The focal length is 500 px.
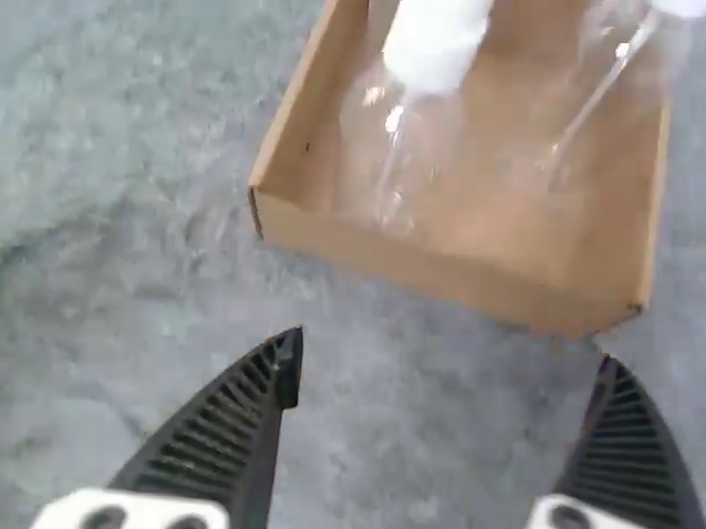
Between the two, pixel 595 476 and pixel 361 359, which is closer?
pixel 595 476

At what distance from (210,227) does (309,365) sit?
9.3cm

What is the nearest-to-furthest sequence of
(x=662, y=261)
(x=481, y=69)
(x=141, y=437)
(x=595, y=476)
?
1. (x=595, y=476)
2. (x=141, y=437)
3. (x=662, y=261)
4. (x=481, y=69)

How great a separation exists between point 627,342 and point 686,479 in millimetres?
151

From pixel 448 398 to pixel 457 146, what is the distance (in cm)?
14.9

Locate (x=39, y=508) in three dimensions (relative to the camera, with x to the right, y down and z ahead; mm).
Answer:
(-112, 88, 180)

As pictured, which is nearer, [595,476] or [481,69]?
[595,476]

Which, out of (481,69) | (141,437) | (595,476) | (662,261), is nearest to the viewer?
(595,476)

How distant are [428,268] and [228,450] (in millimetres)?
131

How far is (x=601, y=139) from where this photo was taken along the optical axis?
0.264 meters

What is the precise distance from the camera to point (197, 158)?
268 millimetres

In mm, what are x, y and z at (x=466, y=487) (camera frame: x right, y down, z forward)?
(43, 85, 191)

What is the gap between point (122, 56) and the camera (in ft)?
0.960

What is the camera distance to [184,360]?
0.218m

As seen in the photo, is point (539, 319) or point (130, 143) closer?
point (539, 319)

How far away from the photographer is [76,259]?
0.238 meters

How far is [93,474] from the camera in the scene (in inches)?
7.40

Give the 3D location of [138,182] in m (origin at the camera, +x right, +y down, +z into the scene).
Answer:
(-0.110, -0.042, 0.259)

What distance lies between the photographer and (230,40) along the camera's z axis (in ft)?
1.003

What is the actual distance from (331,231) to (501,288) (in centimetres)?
7.2

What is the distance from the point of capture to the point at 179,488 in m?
0.078

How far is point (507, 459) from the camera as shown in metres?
0.196

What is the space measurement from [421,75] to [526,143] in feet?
0.510
